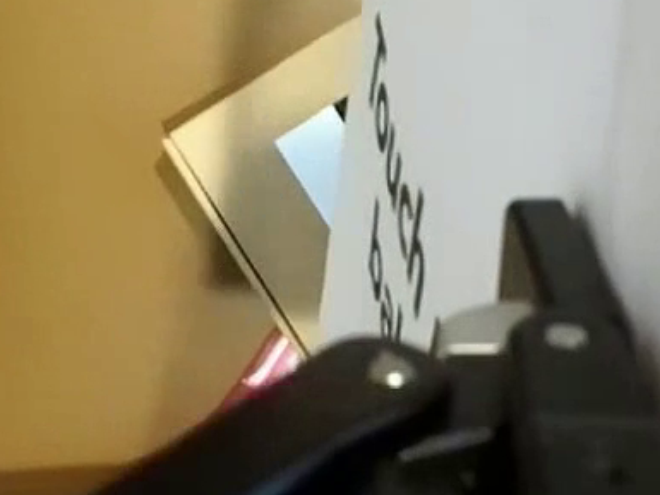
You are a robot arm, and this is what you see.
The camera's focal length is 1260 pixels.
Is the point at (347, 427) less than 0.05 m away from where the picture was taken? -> no
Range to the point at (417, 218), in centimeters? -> about 20.9 cm
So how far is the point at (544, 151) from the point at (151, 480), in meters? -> about 0.077 m
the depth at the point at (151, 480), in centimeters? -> about 10.6 cm
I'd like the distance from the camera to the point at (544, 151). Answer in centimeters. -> about 16.1 cm
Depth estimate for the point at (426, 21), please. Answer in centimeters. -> about 20.6 cm
